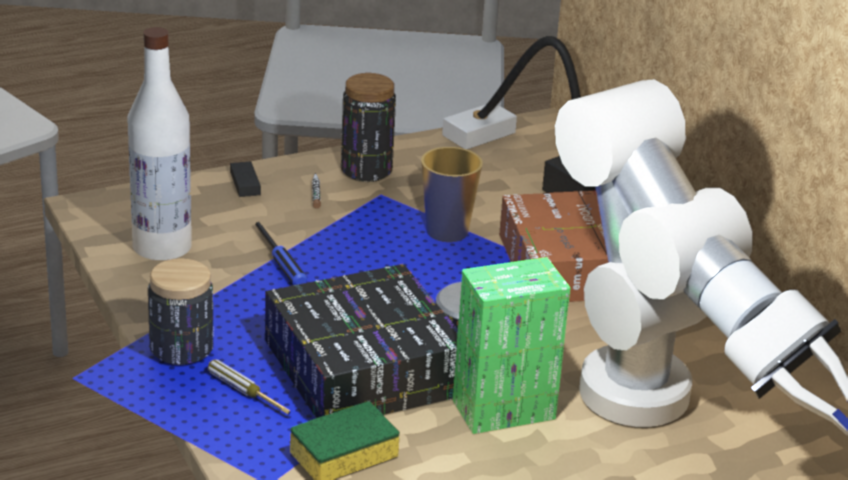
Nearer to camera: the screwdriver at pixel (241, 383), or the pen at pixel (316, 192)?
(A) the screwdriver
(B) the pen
(A)

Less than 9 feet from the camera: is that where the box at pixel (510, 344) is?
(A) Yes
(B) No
(A)

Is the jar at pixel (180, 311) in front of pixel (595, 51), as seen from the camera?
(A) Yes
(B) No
(A)

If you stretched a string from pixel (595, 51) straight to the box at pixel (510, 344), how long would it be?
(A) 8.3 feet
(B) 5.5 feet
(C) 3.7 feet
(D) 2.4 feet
(D)

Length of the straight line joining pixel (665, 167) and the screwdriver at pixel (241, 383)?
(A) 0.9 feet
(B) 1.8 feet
(B)

